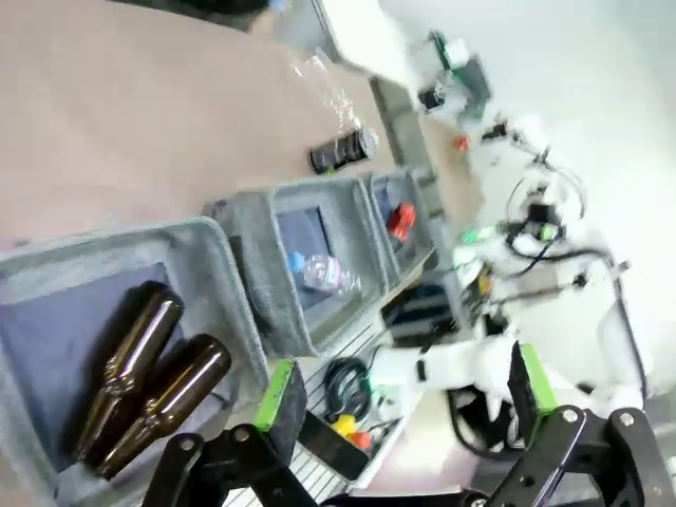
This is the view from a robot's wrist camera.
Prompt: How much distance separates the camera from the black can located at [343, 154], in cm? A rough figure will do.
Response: Looks like 67 cm.

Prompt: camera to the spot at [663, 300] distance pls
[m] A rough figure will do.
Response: Estimated at 2.35 m.

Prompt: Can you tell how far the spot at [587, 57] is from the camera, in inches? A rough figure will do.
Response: 90 in or so.

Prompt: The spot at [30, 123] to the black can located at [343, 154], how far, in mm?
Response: The distance is about 507 mm.

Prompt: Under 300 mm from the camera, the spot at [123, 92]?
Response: no

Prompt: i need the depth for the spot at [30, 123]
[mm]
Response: I'd estimate 284 mm.

